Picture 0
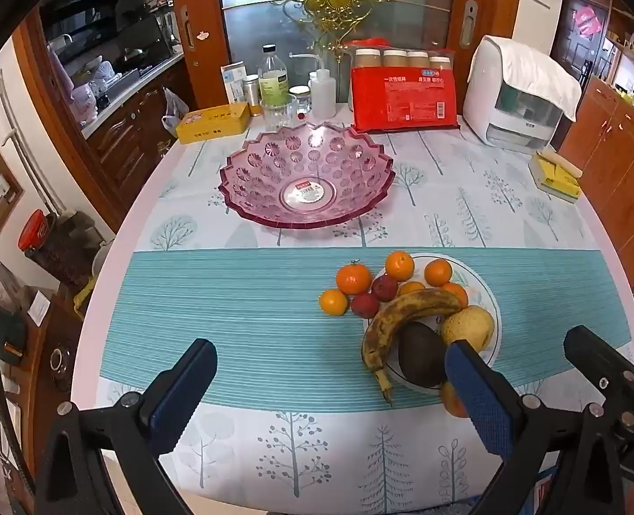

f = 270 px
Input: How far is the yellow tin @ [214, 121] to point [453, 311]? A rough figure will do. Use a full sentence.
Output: The real-world distance between the yellow tin @ [214, 121] and point [453, 311] is approximately 642 millimeters.
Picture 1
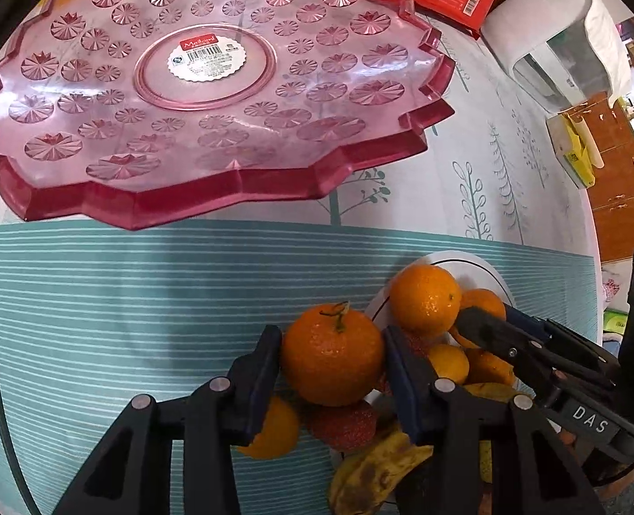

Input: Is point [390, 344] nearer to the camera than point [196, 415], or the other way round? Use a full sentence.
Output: Looking at point [196, 415] and point [390, 344], what sits nearer the lens is point [196, 415].
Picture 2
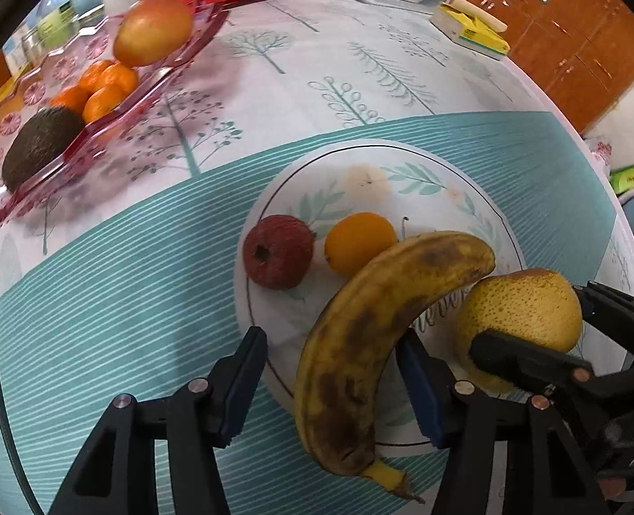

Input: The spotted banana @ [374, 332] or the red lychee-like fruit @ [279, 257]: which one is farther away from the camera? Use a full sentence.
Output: Checking the spotted banana @ [374, 332] against the red lychee-like fruit @ [279, 257], the farther from the camera turns out to be the red lychee-like fruit.
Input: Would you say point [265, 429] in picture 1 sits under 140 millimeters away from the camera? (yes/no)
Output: yes
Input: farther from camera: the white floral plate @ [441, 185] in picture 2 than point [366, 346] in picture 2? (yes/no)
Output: yes
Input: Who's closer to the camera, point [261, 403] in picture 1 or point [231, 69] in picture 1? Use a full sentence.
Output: In the depth comparison of point [261, 403] in picture 1 and point [231, 69] in picture 1, the closer one is point [261, 403] in picture 1.
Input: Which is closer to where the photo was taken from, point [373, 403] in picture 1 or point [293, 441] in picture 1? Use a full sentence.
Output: Of point [293, 441] in picture 1 and point [373, 403] in picture 1, the one nearer the lens is point [293, 441] in picture 1.
